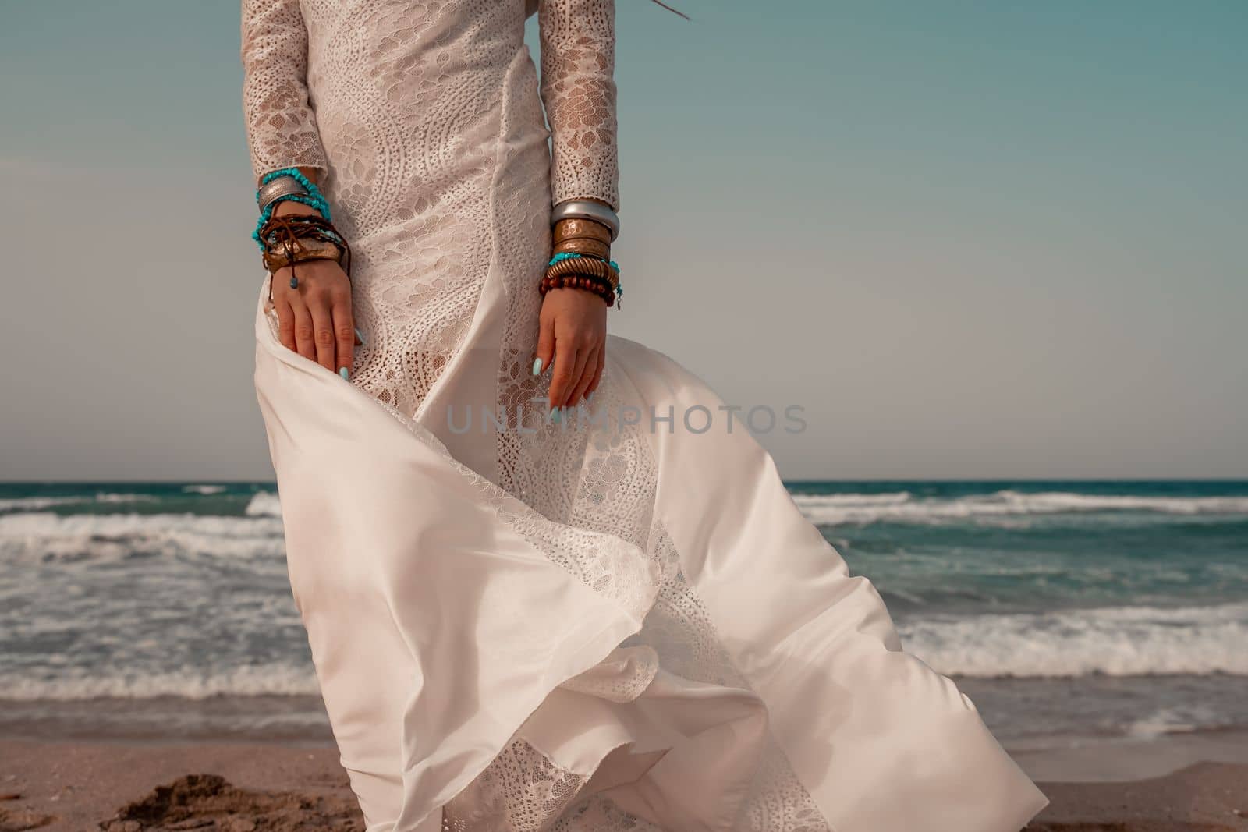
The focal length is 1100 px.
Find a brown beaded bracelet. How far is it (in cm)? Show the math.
Position in the image: (579, 285)
Edges: (542, 280), (615, 291)
Apparent span = √((615 − 542)² + (291 − 280)²) = 74 px
Physical span ≈ 7.4 cm
Depth = focal length × physical span ÷ apparent span = 1100 × 7.4 ÷ 74 = 110.0 cm
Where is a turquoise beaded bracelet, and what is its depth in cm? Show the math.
Position in the image: (292, 197)
Edges: (251, 233), (315, 185)
Apparent span = √((315 − 251)² + (233 − 185)²) = 80 px
Physical span ≈ 7.8 cm
Depth = focal length × physical span ÷ apparent span = 1100 × 7.8 ÷ 80 = 107.2 cm
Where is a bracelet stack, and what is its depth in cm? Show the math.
Position in the image: (296, 227)
Edges: (270, 174), (349, 278)
Apparent span = √((349 − 270)² + (278 − 174)²) = 131 px
Physical span ≈ 12.5 cm
Depth = focal length × physical span ÷ apparent span = 1100 × 12.5 ÷ 131 = 105.0 cm
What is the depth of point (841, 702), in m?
1.054
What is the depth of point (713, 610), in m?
1.086
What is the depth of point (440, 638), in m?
0.930
